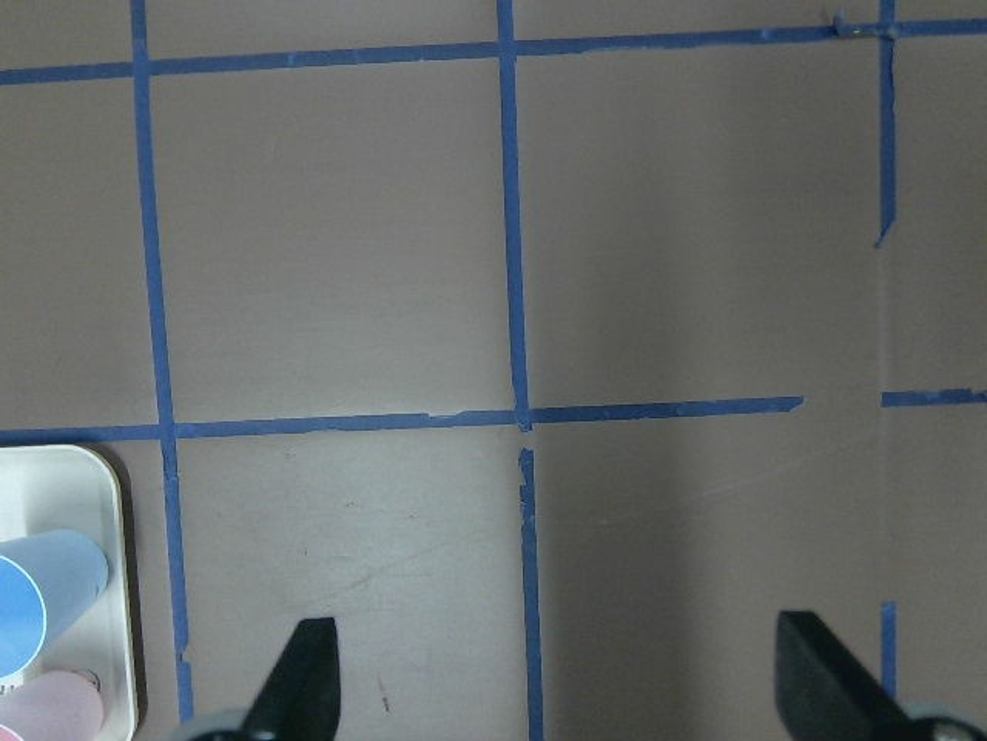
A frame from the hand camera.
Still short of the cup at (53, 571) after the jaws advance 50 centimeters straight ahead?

No

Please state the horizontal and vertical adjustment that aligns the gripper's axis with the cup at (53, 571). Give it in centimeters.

Left: 27.9 centimeters / down: 9.0 centimeters

